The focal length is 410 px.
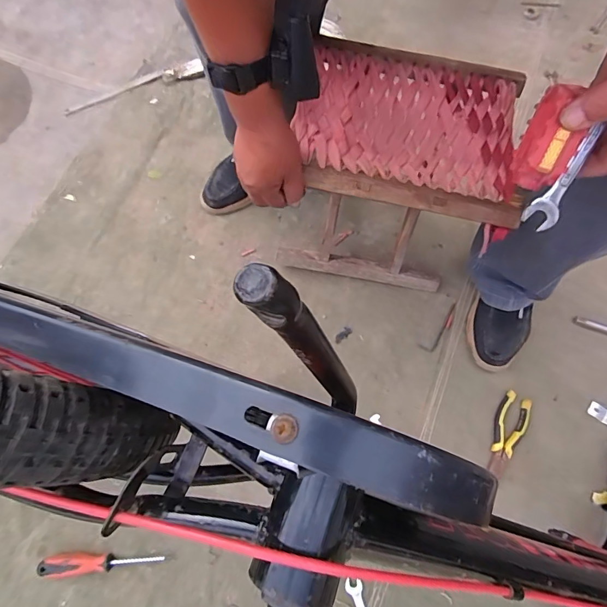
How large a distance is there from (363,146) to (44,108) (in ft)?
2.788

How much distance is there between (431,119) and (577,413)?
0.569 metres

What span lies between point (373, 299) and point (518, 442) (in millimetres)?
352

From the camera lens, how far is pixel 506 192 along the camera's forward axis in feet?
1.784

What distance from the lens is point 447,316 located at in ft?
2.600

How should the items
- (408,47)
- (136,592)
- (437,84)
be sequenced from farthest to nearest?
(408,47)
(136,592)
(437,84)

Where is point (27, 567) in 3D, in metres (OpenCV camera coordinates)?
(-0.439, 0.420, 0.652)

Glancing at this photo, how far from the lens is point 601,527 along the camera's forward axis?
64.4cm

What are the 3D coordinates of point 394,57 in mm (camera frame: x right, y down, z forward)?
(129, -347, 576)

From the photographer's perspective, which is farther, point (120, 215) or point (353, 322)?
point (120, 215)

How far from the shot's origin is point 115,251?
2.749 ft

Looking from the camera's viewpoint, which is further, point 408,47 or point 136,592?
point 408,47

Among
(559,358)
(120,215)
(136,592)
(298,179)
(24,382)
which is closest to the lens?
(24,382)

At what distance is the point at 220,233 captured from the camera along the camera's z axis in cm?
85.0

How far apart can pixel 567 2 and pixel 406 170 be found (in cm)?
98.6

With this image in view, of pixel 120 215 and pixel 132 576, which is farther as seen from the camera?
pixel 120 215

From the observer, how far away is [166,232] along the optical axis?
85.4cm

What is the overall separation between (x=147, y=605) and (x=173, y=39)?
1.170 m

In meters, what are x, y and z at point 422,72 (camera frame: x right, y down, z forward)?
(0.169, -0.327, 0.580)

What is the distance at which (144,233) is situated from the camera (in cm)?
85.1

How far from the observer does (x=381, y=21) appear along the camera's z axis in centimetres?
107.7

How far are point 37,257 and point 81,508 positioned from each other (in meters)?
0.776

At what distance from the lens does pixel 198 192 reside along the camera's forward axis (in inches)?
34.67
